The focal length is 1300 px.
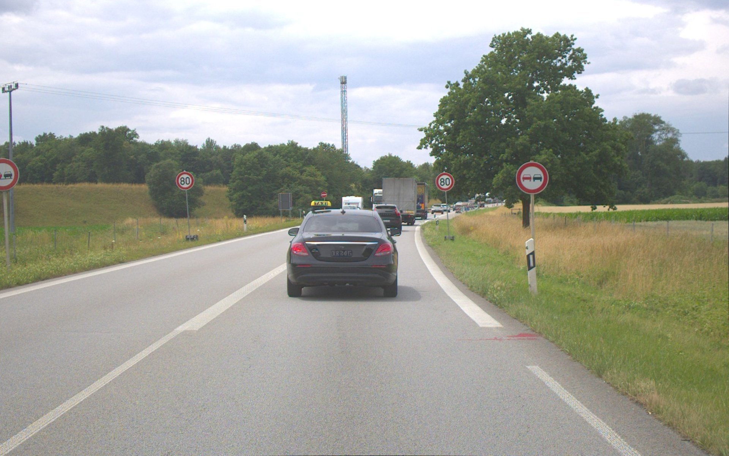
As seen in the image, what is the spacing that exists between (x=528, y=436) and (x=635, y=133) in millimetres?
69942

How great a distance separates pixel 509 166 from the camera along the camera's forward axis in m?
73.1

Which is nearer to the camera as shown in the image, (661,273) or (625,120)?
(661,273)

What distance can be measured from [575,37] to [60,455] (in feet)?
233

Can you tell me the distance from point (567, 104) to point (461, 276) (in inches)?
1783

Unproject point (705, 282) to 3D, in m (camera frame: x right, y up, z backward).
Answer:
(6.53, -1.11, -24.73)

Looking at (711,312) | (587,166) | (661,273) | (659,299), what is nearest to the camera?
(711,312)

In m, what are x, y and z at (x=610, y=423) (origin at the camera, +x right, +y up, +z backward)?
(1.73, -1.38, -9.05)

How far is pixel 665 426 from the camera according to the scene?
29.4 ft

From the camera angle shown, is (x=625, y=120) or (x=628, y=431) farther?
(x=625, y=120)

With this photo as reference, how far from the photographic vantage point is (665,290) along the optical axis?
24614 millimetres

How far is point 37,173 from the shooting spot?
30.3 metres

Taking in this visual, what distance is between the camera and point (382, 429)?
8812 millimetres

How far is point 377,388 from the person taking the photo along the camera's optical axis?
1061cm

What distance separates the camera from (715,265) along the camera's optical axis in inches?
1105

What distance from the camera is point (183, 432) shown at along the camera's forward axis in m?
8.54

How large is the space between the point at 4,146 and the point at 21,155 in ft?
1.52

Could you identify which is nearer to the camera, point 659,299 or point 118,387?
point 118,387

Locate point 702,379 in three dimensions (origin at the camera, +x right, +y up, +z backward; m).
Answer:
(2.79, -1.27, -10.66)

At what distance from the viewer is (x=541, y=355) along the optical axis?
1301 cm

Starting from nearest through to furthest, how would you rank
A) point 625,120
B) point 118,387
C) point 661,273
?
1. point 118,387
2. point 661,273
3. point 625,120

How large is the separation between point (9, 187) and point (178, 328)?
610 inches

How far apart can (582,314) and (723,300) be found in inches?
206
